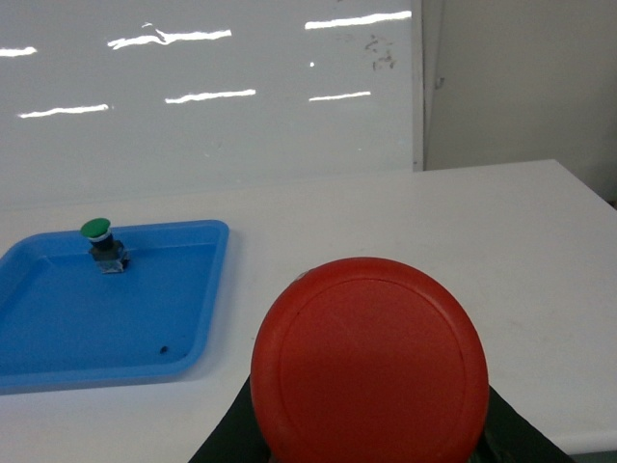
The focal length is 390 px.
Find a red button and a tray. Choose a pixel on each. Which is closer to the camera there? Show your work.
Red button: at (370, 372), depth ≈ 6.4 cm
Tray: at (183, 317), depth ≈ 47.7 cm
Compare the depths: 6.4 < 47.7
Closer to the camera: red button
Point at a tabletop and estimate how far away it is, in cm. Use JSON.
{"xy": [405, 232], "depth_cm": 59.1}
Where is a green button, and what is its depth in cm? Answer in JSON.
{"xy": [101, 242], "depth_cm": 51.1}
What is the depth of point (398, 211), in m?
0.63
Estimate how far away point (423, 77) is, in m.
0.68
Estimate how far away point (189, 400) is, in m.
0.39
